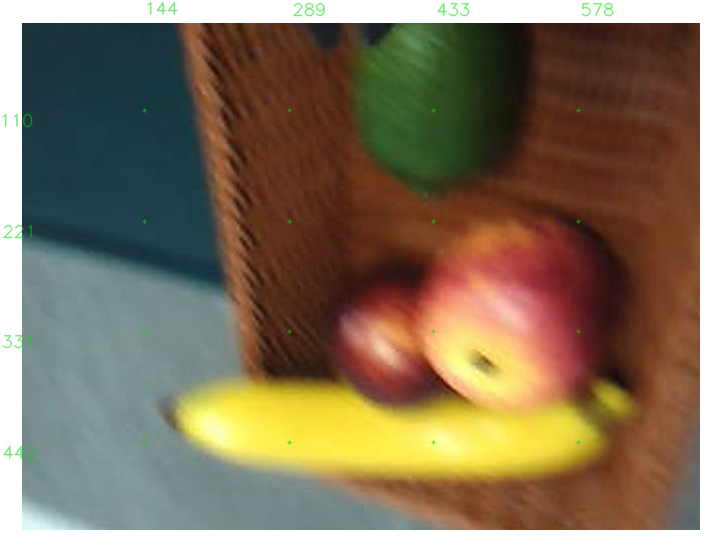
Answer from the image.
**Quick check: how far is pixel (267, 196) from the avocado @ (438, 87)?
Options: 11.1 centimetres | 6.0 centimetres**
11.1 centimetres

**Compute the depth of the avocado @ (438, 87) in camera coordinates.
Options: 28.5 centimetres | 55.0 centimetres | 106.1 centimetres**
28.5 centimetres

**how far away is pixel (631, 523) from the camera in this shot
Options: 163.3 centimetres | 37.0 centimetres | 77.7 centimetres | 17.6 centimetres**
37.0 centimetres

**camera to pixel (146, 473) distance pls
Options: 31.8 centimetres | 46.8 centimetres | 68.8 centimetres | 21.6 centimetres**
68.8 centimetres

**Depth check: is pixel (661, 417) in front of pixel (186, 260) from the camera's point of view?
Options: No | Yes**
Yes

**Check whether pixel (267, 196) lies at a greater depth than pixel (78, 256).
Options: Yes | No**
No

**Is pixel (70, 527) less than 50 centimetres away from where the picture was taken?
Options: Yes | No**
No

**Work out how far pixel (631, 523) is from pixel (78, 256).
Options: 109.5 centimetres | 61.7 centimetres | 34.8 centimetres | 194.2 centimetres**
34.8 centimetres

